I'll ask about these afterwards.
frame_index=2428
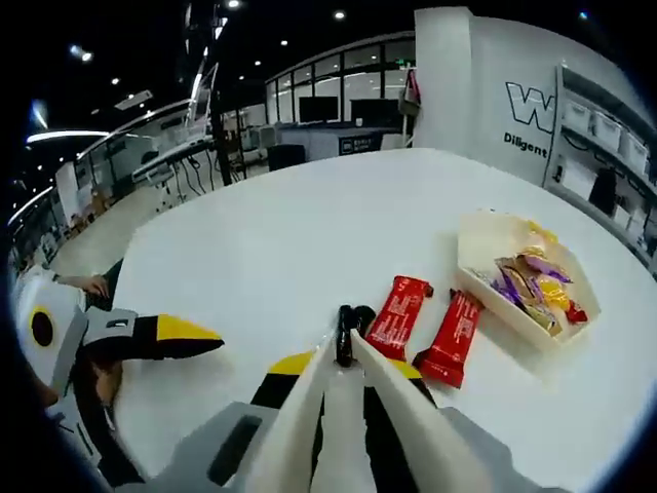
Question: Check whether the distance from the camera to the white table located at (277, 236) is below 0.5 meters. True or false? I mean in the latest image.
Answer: true

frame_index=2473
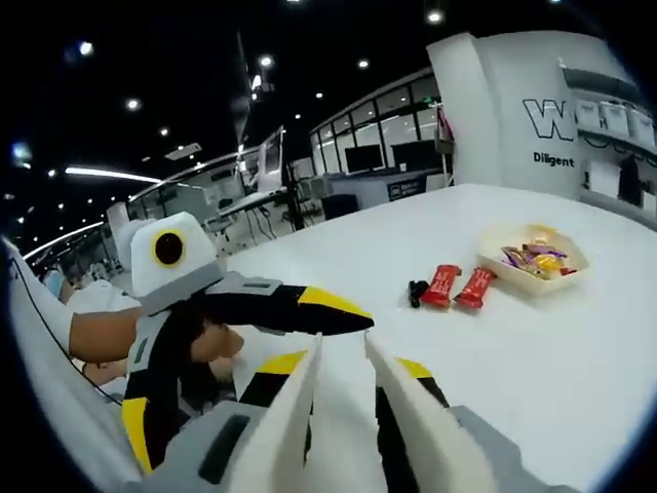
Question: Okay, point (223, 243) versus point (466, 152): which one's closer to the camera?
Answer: point (466, 152)

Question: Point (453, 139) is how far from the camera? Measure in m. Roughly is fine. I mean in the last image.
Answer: 2.1 meters

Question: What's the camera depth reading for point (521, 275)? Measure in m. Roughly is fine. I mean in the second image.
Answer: 0.2 meters

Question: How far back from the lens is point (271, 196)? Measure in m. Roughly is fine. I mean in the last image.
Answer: 0.7 meters

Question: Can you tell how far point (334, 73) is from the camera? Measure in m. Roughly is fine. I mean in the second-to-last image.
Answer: 3.0 meters

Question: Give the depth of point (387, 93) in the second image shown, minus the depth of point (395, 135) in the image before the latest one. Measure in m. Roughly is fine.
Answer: 1.0 meters

